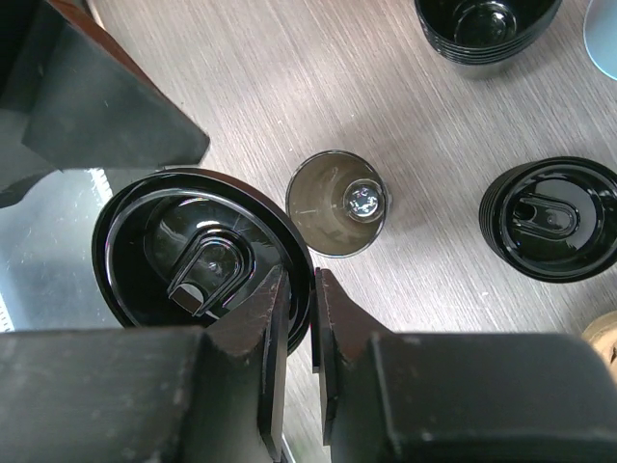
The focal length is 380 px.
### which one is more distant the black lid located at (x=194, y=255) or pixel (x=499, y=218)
pixel (x=499, y=218)

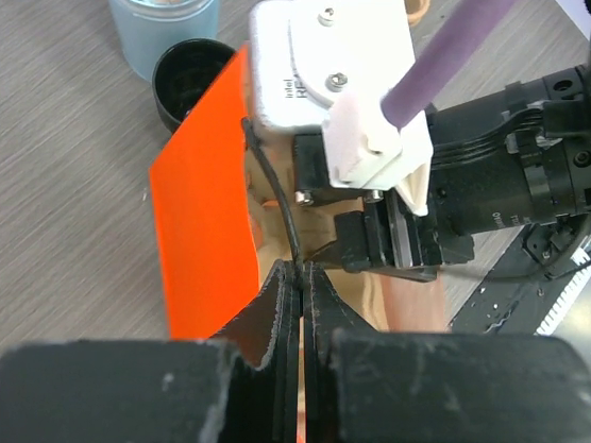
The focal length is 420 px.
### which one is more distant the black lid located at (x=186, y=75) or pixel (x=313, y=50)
the black lid located at (x=186, y=75)

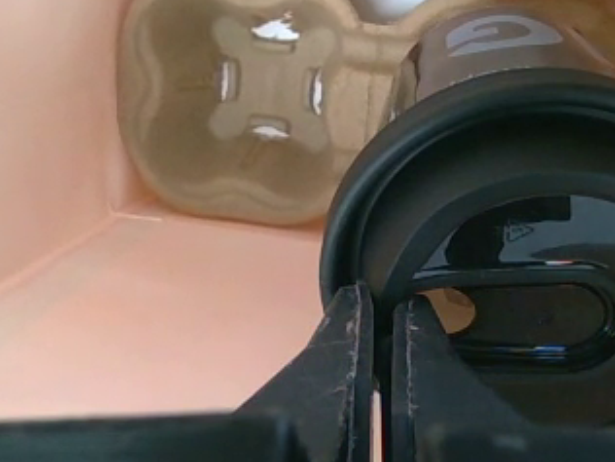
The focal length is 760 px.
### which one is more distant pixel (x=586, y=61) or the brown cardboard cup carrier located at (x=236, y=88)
the brown cardboard cup carrier located at (x=236, y=88)

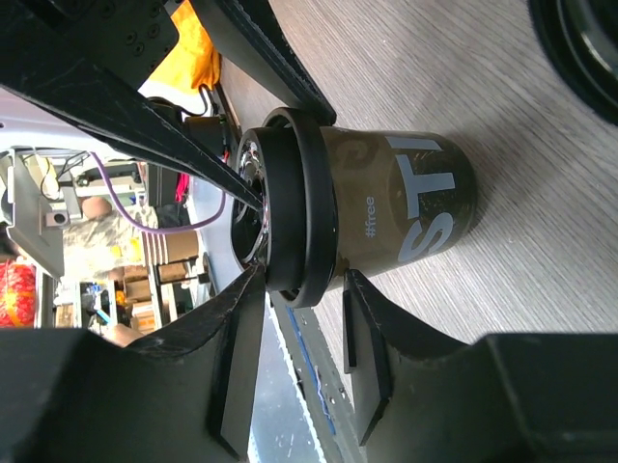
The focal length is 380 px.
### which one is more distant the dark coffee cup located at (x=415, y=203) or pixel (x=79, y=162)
pixel (x=79, y=162)

